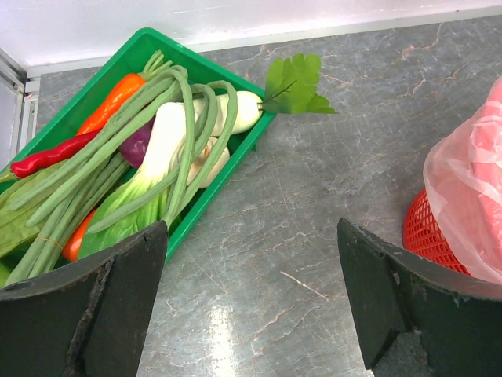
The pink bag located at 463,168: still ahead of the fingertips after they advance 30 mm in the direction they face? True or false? true
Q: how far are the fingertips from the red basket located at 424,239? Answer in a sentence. Measured at the fingertips, my distance to the red basket located at 424,239 is 10.2 in.
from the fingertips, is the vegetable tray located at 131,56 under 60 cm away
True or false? true
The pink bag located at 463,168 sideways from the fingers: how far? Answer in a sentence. Relative to the jaws, the side-to-side position of the pink bag located at 463,168 is 5.9 in right.
